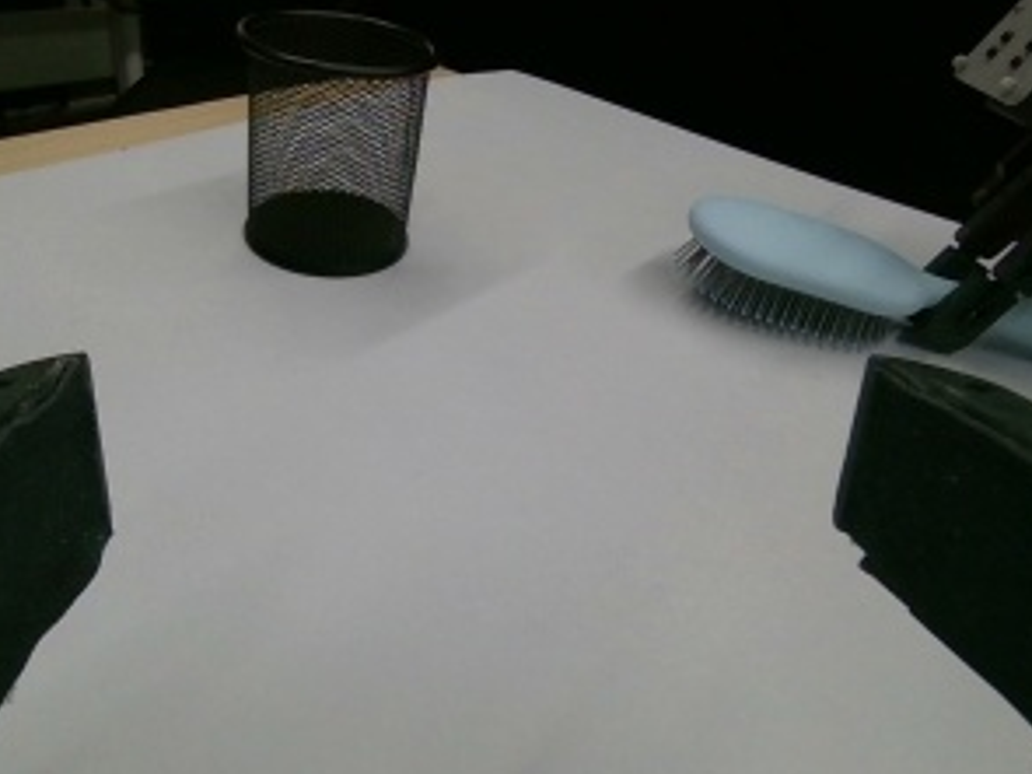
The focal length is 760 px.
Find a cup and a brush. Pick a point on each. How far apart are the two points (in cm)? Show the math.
Cup: pixel (313, 239), depth ≈ 35.1 cm
Brush: pixel (785, 271), depth ≈ 36.4 cm
Difference across the image ≈ 22.5 cm
Depth difference = 36.4 - 35.1 = 1.3 cm
Straight-line distance = sqrt(difference across the image^2 + depth difference^2) = sqrt(22.5^2 + 1.3^2) = 22.5 cm
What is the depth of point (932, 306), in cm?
36.8
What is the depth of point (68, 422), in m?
0.080
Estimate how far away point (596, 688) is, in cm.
20.7
